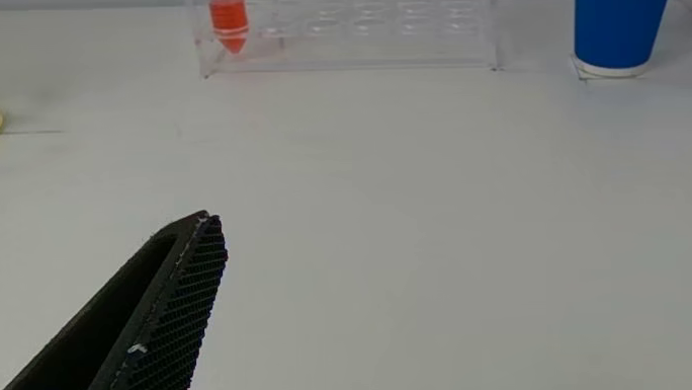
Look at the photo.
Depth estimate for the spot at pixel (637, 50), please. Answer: about 0.477 m
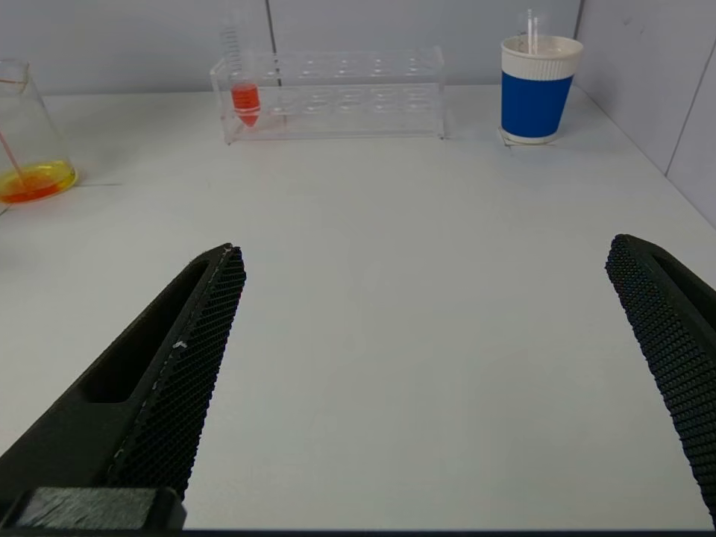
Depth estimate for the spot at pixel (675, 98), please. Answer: about 0.414 m
